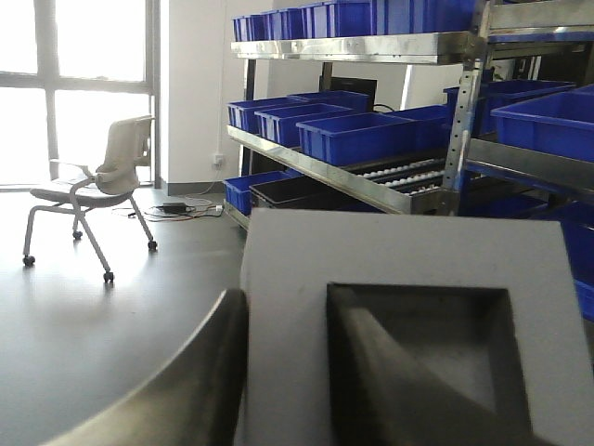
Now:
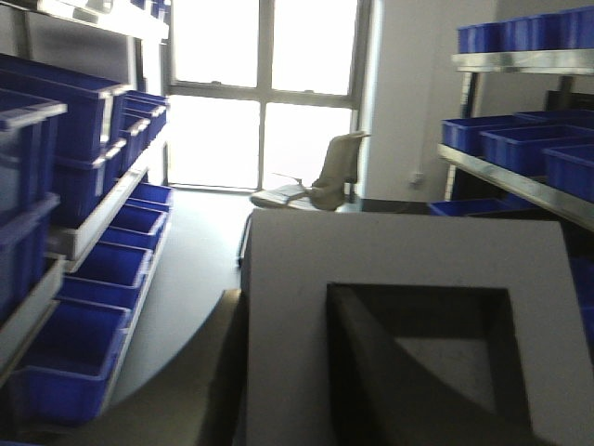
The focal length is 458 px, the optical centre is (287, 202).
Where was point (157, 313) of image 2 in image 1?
out of view
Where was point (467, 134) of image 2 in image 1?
[246, 114]
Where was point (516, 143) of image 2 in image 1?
[279, 120]
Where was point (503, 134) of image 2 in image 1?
[271, 113]
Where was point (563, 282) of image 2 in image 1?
moved
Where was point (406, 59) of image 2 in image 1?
[194, 46]
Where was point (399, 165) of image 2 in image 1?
[201, 148]
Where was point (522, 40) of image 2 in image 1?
[277, 30]
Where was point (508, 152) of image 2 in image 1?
[274, 128]
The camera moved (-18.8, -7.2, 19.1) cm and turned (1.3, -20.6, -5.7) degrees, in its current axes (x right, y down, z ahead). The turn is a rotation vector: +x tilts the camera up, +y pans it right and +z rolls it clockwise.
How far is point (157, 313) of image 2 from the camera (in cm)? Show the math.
In image 1: out of view, so can't triangulate
Depth by eye: about 223.6 cm
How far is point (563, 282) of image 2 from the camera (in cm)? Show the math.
In image 1: it moved, so can't triangulate
Depth by eye: about 13.4 cm
